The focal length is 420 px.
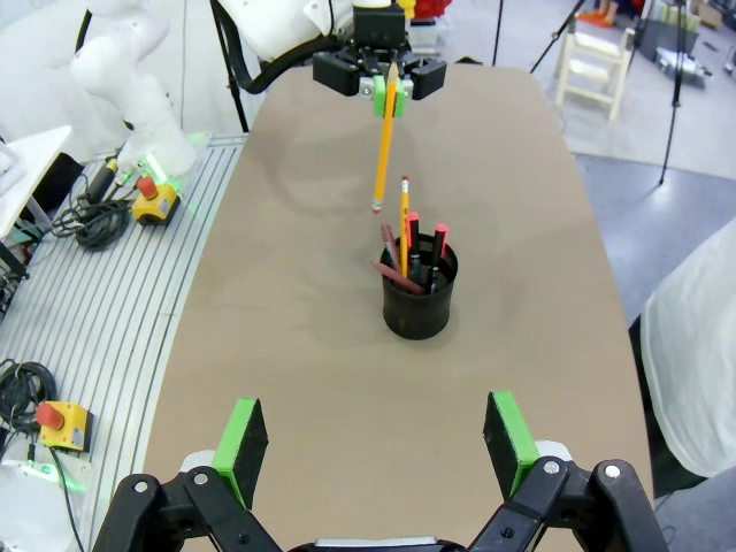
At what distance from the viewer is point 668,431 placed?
48.7 cm

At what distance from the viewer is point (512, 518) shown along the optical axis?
3.00 inches

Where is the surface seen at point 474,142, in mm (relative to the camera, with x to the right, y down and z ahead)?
(188, -258, 695)

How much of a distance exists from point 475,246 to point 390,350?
195 mm

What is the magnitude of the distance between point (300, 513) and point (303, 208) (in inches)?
16.91

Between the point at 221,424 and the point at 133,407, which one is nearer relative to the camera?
the point at 221,424

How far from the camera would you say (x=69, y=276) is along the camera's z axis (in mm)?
764

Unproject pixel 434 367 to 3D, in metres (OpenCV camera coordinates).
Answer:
(0.076, 0.092, 0.473)

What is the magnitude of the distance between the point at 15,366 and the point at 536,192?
1.009 metres

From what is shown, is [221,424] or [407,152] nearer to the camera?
[221,424]

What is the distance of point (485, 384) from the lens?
17.94 inches

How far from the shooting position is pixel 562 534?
352 mm

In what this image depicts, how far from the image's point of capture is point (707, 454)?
0.418 metres

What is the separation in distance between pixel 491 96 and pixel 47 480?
1.090m

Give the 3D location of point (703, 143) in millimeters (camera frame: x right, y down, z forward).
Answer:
(2402, -1036, 2163)

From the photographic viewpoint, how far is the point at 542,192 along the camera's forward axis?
61.7 centimetres

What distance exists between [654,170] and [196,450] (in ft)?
8.670

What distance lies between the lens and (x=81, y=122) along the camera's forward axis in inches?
59.77

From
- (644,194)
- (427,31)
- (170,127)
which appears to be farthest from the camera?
(427,31)

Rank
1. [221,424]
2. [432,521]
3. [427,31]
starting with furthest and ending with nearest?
[427,31]
[221,424]
[432,521]

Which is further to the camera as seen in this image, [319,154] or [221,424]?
[319,154]

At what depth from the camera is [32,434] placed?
1.791 ft

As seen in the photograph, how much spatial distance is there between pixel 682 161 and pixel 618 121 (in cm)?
51.7
